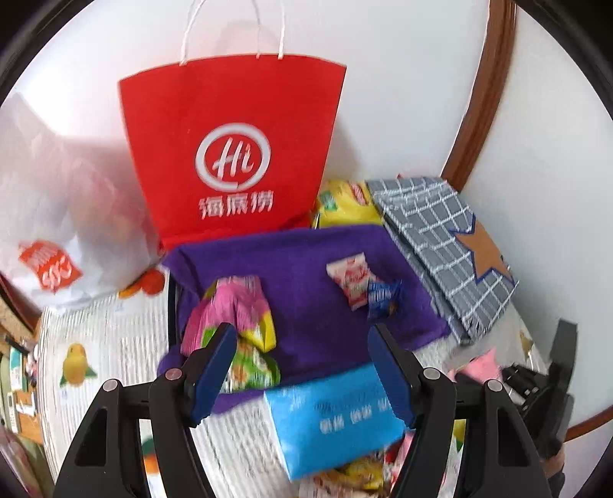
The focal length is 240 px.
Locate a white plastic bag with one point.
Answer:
(50, 215)

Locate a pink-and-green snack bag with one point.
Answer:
(238, 326)

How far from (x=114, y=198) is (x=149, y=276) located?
0.129 metres

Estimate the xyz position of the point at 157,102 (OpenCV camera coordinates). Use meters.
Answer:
(-0.135, -0.153, 0.148)

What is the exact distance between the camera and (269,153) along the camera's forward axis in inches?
9.54

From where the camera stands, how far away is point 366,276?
1.047 ft

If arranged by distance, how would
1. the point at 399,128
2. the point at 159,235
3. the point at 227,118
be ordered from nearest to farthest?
the point at 227,118 → the point at 159,235 → the point at 399,128

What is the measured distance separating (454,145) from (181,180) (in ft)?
2.127

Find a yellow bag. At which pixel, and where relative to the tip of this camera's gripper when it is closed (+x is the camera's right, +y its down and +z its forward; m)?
(345, 203), offset (0.074, -0.142, 0.260)

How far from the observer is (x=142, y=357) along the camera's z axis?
0.227m

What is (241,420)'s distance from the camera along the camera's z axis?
0.208 metres

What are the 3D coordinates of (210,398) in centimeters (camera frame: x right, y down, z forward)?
(-3.5, 5.1, 7.5)

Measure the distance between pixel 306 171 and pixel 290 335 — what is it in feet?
0.663

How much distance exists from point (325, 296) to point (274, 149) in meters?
0.198

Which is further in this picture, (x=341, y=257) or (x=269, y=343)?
(x=341, y=257)

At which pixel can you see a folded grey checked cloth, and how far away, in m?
(441, 245), 0.388 m

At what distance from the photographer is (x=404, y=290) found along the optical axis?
31.2 cm

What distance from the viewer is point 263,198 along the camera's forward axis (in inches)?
11.45

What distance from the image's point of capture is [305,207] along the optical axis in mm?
325

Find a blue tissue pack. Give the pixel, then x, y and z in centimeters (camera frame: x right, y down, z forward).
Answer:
(333, 418), at (2.7, 13.1, 17.2)

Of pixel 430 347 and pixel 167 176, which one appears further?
pixel 430 347

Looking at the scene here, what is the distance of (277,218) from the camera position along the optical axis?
323mm

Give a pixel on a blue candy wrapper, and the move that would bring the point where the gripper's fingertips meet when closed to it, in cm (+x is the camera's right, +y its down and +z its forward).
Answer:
[383,299], offset (10.7, 0.9, 16.4)
